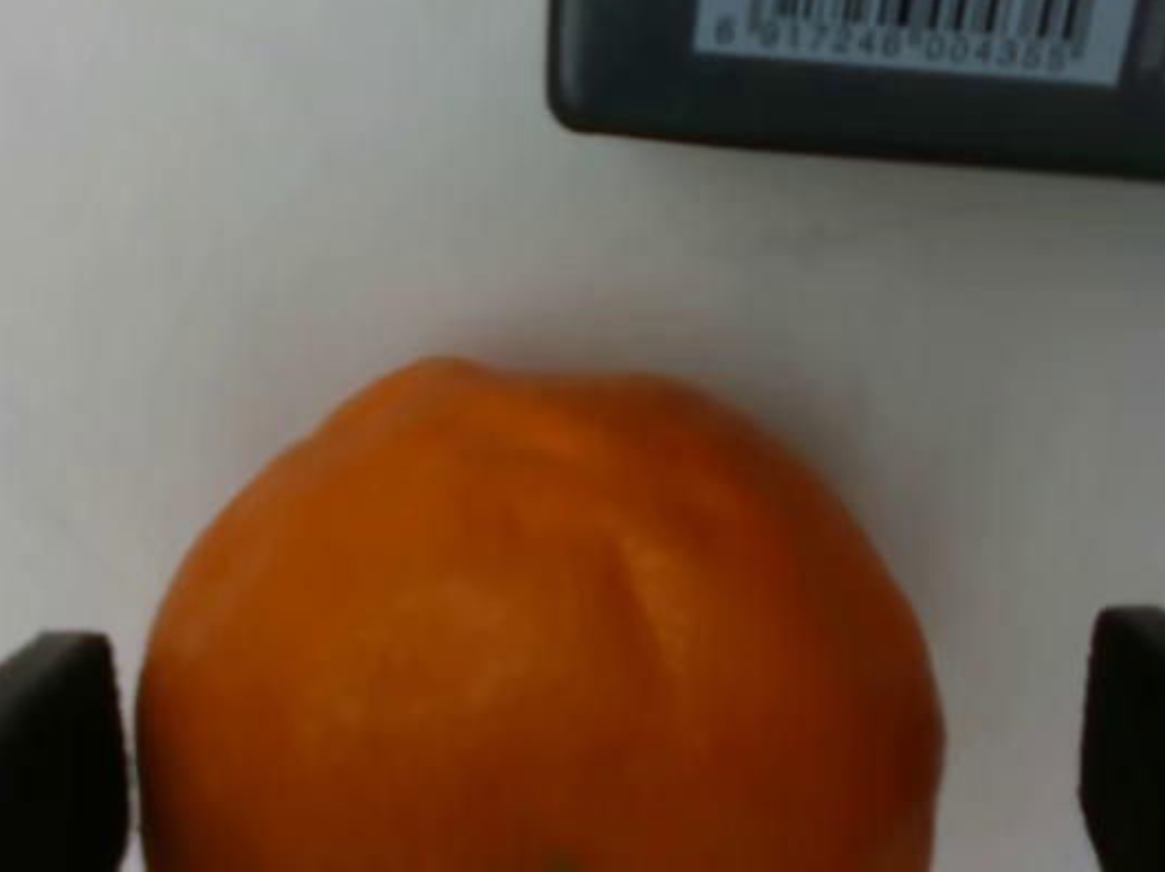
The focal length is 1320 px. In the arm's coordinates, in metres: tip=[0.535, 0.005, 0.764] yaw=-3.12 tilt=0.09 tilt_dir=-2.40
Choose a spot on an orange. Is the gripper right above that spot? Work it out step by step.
Orange: at (540, 630)
Going straight down, the gripper lands at: (611, 696)
Error right in the picture ~ -0.007 m
Error up in the picture ~ 0.012 m
Picture right, in the arm's axes = (cos(yaw), sin(yaw)) = (cos(-3.12), sin(-3.12)) = (-1.000, -0.022)
Picture up, in the arm's axes = (-sin(yaw), cos(yaw)) = (0.022, -1.000)
Move = error right * picture right + error up * picture up = -0.007 * (-1.000, -0.022) + 0.012 * (0.022, -1.000) = (0.007, -0.012) m
Goal = tip + move = (0.535, 0.005) + (0.007, -0.012) = (0.542, -0.007) m
Distance to move = sqrt(0.007**2 + (-0.012)**2) = 0.014 m
Lined up (within 0.02 m)? 0.014 < 0.02, so yes
